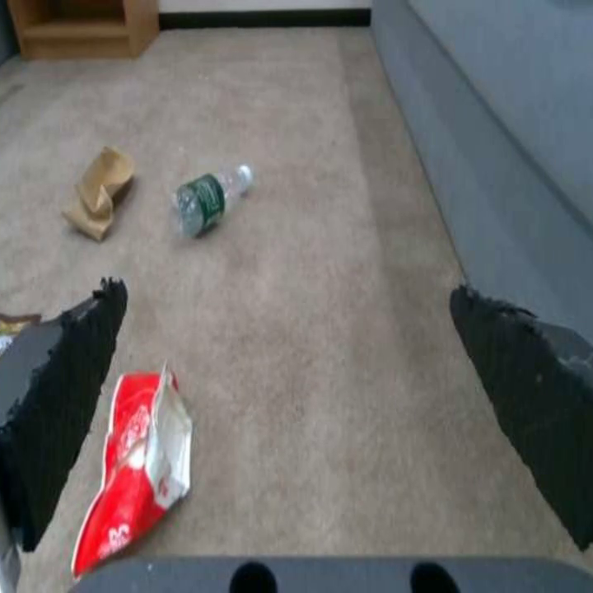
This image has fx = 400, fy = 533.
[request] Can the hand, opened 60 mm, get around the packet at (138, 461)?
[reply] nope
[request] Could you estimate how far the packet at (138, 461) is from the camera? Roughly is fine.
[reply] 0.36 m
